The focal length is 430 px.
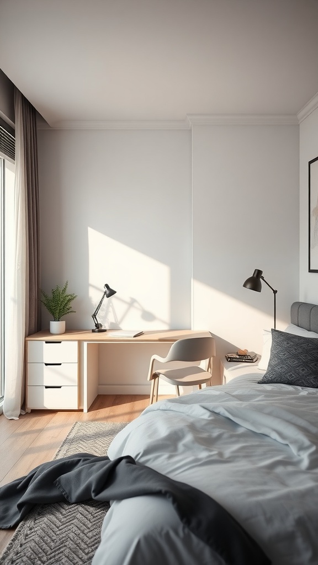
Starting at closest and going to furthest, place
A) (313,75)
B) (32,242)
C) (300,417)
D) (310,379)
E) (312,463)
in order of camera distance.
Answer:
(312,463) < (300,417) < (310,379) < (313,75) < (32,242)

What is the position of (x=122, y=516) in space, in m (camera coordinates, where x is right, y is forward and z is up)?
(-0.11, 1.35, -0.74)

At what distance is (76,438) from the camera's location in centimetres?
312

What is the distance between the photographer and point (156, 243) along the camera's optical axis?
4.29 m

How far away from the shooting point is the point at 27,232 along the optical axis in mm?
3846

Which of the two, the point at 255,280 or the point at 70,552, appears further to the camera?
the point at 255,280

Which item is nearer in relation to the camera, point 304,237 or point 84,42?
point 84,42

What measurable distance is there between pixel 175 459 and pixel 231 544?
0.47 m

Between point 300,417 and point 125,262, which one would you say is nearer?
point 300,417

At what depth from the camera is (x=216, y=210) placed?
13.6 feet

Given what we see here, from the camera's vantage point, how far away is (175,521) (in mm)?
1240

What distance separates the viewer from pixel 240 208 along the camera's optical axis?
4125 mm

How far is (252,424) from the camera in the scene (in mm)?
1821

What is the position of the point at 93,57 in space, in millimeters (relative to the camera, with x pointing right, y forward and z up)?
(-450, 2920, 1539)

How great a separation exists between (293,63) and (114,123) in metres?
1.81

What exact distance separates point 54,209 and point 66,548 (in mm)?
3171

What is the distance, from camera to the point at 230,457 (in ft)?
5.17

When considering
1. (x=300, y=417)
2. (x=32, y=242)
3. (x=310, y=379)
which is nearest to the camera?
(x=300, y=417)

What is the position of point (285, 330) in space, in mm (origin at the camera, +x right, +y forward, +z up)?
(1135, 3852, -435)

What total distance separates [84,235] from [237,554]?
3538 mm

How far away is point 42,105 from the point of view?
3.79 metres

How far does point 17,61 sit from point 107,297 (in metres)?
2.07

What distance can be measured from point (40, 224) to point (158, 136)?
1.46 m
